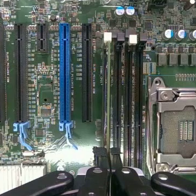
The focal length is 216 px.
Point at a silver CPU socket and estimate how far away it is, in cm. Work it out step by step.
Position in the image: (186, 127)
Edge pixels: (188, 173), (189, 88)
Apparent span = sqrt((189 - 188)**2 + (173 - 88)**2) = 85 px
Actual span ~ 8.2 cm
Distance from the camera = focal length * actual span / apparent span = 216 * 8.2 / 85 = 20.8 cm
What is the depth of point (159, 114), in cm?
20.3
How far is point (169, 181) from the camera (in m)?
0.098
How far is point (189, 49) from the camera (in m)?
0.205
